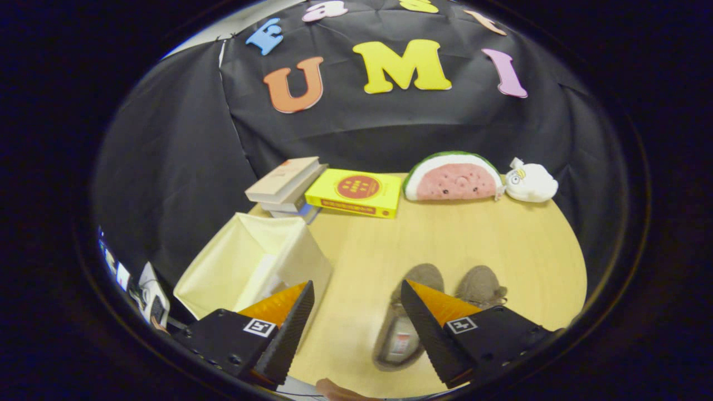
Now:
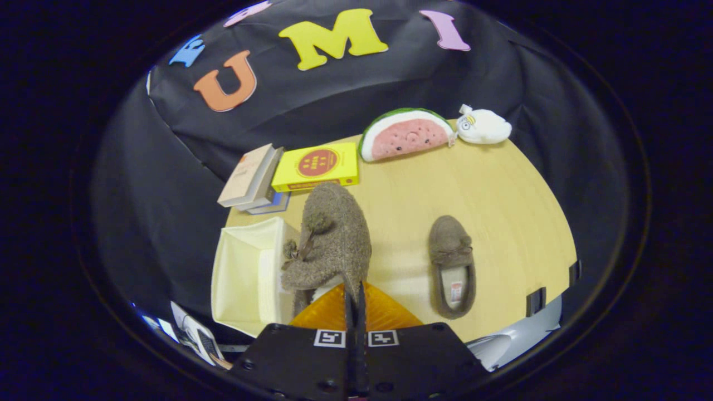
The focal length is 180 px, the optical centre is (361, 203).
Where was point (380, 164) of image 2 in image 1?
[421, 205]
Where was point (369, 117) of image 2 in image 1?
[420, 155]
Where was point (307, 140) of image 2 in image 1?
[353, 165]
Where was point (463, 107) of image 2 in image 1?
[515, 160]
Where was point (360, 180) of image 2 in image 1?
[397, 215]
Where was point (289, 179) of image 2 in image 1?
[324, 194]
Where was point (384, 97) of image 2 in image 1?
[440, 139]
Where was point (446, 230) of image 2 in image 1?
[481, 280]
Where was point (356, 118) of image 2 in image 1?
[406, 155]
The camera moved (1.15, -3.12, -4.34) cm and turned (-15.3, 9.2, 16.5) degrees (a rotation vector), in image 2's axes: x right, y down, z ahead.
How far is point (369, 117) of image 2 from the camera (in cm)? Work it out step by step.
Match in image 1: (420, 155)
Lens distortion: too large to triangulate
Depth by eye ≈ 70.5 cm
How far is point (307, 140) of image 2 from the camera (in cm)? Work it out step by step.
Match in image 1: (353, 165)
Lens distortion: too large to triangulate
Depth by eye ≈ 77.2 cm
